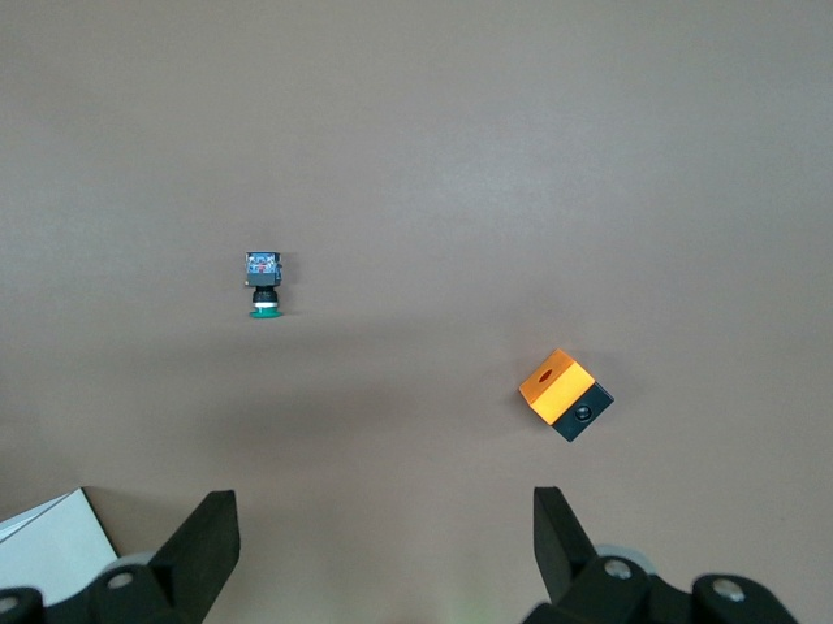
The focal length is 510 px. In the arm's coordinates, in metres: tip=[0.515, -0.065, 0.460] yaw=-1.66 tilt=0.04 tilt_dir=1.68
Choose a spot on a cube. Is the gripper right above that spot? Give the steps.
Cube: pixel (566, 394)
Going straight down, the gripper lands at: (420, 316)
Gap right in the image: about 0.163 m
Gap up in the image: about -0.080 m
Image right, in the arm's axes = (cos(yaw), sin(yaw)) = (cos(-1.66), sin(-1.66)) = (-0.089, -0.996)
Image up, in the arm's axes = (-sin(yaw), cos(yaw)) = (0.996, -0.089)
Move = gap right * image right + gap up * image up = 0.163 * (-0.089, -0.996) + (-0.080) * (0.996, -0.089) = (-0.094, -0.155) m
New position = tip + move = (0.515, -0.065) + (-0.094, -0.155) = (0.421, -0.220) m
Length of the move = sqrt((-0.094)^2 + (-0.155)^2) = 0.181 m
Lined up (within 0.02 m)? 0.181 >= 0.02, so no
